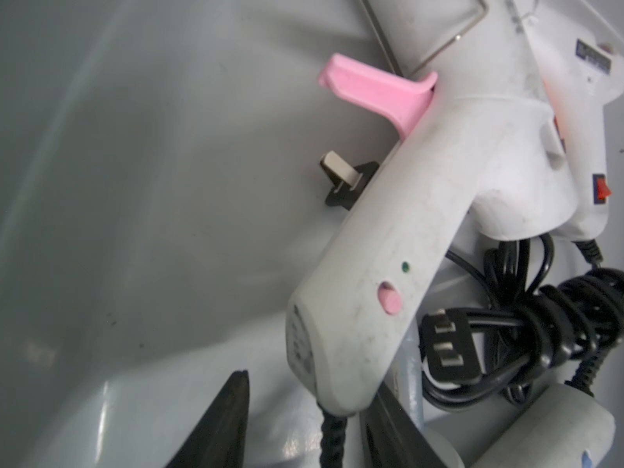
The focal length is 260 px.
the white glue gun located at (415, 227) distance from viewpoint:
3 in
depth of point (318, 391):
3 in
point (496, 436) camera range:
6 in
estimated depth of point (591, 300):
5 in
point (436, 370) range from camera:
4 in
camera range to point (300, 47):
4 in
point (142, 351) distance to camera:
4 in
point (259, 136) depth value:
4 in
